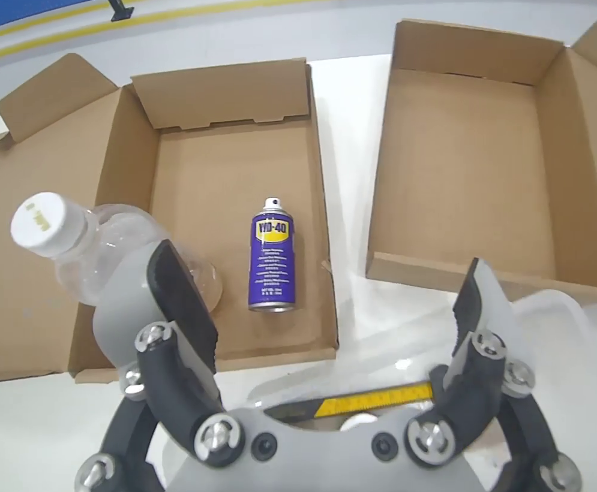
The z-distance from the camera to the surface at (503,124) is 13 inches.
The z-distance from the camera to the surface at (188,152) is 15 inches.
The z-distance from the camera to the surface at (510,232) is 12 inches.
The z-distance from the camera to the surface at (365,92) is 15 inches.
